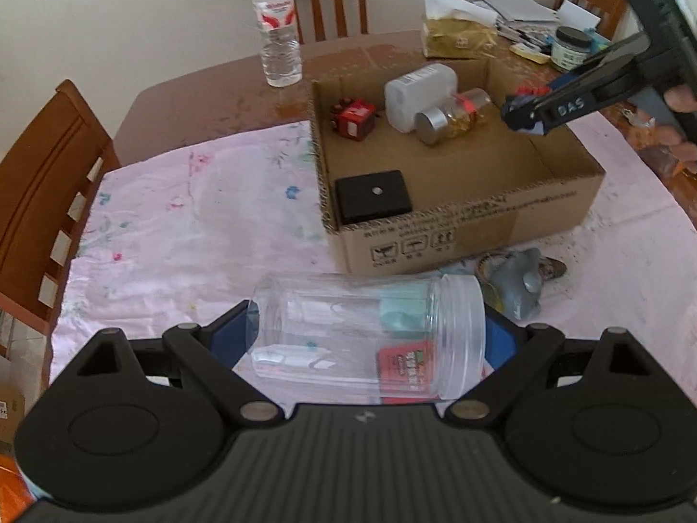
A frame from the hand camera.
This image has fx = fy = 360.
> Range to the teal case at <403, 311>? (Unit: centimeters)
13.5 cm
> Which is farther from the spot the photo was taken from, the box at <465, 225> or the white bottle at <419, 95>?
The white bottle
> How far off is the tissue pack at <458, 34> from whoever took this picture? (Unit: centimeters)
54.4 cm
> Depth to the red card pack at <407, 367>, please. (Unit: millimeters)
127 mm
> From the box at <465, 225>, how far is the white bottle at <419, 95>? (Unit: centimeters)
18.6 cm
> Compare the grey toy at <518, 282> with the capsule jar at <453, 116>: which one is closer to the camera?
The grey toy
